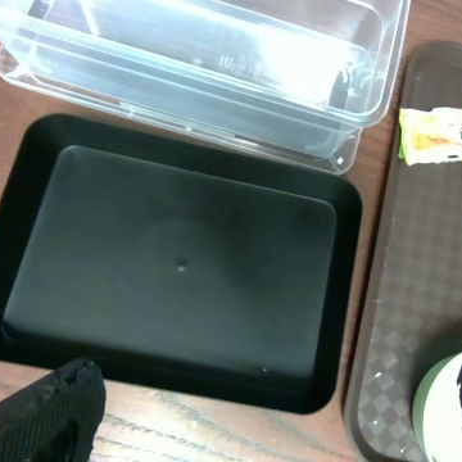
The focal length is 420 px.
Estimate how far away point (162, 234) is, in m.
0.349
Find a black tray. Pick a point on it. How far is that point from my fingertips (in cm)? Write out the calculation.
Where the fingertips would meet: pixel (275, 379), depth ≈ 9.5 cm
Black tray: pixel (168, 254), depth ≈ 34.6 cm
Ahead = object depth - fingertip depth = 34.6 - 9.5 = 25.1 cm
Right of the fingertips ≈ -9.1 cm
Down from the fingertips ≈ -1.5 cm
Distance = √(ahead² + right² + down²) = √(25.1² + (-9.1)² + (-1.5)²) = 26.7 cm
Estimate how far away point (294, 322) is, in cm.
34.7
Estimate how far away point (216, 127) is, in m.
0.361
